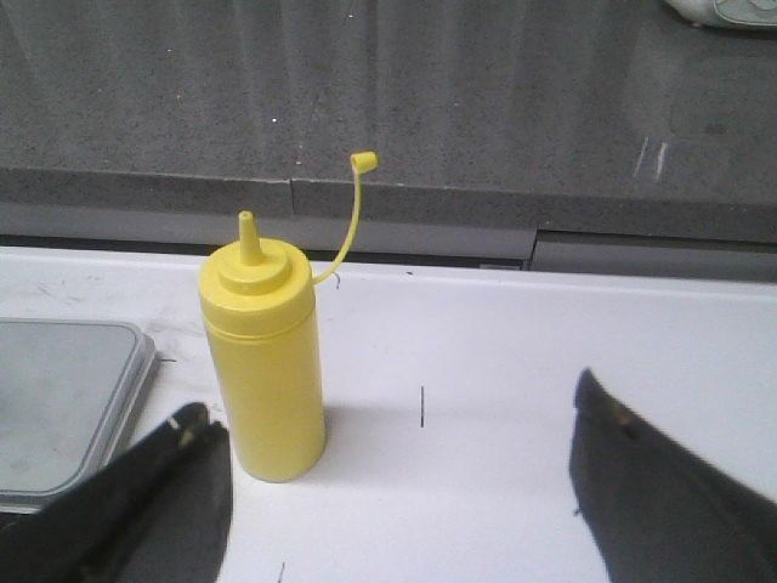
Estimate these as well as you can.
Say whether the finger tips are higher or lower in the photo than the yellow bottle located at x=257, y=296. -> Lower.
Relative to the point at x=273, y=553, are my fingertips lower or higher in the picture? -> Higher.
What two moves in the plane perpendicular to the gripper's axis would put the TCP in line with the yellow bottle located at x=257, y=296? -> 6.9 centimetres left, 4.5 centimetres down.
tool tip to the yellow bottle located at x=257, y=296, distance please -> About 20.1 centimetres.
